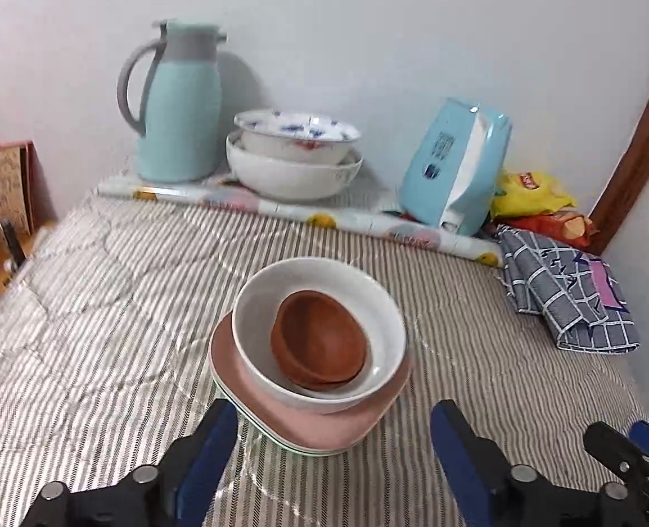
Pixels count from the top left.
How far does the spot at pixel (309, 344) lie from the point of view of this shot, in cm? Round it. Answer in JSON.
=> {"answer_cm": 25}
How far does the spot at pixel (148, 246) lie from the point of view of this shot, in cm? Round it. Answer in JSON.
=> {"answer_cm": 37}
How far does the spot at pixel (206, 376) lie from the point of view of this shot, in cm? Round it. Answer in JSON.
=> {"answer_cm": 26}
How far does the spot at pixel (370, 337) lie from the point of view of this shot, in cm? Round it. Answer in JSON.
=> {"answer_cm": 26}
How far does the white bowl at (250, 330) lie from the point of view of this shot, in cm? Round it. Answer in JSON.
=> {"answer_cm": 23}
